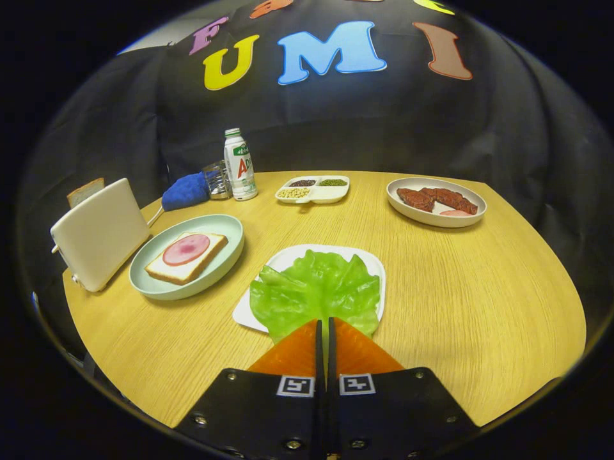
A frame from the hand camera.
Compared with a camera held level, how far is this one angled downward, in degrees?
30
